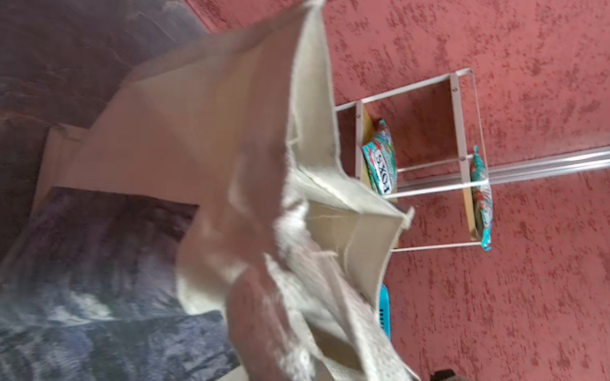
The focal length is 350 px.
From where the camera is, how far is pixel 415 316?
897mm

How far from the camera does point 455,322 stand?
2.803 ft

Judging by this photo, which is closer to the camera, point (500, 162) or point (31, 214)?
point (31, 214)

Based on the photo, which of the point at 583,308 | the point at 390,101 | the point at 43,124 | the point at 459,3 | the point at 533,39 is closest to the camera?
the point at 43,124

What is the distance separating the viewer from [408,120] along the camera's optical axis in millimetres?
760

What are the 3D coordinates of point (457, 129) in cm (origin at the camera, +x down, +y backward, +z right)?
(-9.1, -58.2, 24.7)

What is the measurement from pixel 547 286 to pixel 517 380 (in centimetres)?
20.9

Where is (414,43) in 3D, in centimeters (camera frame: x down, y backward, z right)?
(-22.0, -58.0, 17.6)

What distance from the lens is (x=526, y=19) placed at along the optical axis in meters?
0.53

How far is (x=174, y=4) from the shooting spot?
0.49m

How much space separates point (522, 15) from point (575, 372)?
67.1 centimetres

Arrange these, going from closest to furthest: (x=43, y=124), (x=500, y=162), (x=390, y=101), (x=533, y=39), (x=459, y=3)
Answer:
(x=43, y=124), (x=459, y=3), (x=533, y=39), (x=390, y=101), (x=500, y=162)

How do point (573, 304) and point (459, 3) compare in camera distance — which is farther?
point (573, 304)

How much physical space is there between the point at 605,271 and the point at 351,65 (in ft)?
2.28

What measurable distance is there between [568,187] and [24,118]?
3.427 ft

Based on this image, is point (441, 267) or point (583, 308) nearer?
point (583, 308)

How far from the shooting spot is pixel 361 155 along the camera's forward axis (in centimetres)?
65.4

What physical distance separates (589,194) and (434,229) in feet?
1.14

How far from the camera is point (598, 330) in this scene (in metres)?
0.74

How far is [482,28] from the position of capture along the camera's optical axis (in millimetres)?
551

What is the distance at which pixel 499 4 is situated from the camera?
0.52 m

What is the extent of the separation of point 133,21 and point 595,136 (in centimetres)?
92.1

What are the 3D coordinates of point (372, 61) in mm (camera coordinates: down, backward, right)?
(-207, -620, 116)
